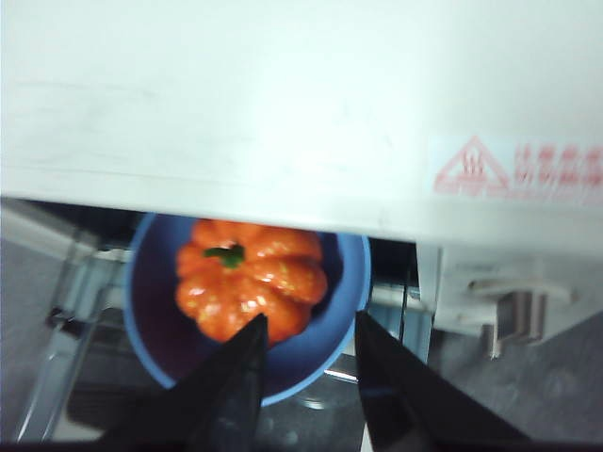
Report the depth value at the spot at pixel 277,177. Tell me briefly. The range from the camera to the spot at pixel 277,177 is 14.8 cm.
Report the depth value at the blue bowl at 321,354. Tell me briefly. The range from the camera to the blue bowl at 321,354 is 21.7 cm.
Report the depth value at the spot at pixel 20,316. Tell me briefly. The range from the camera to the spot at pixel 20,316 is 40.4 cm.
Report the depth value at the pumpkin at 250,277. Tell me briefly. The range from the camera to the pumpkin at 250,277 is 21.1 cm.
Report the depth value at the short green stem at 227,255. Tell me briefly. The range from the camera to the short green stem at 227,255 is 21.3 cm.
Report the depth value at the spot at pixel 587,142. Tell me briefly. The range from the camera to the spot at pixel 587,142 is 12.7 cm.
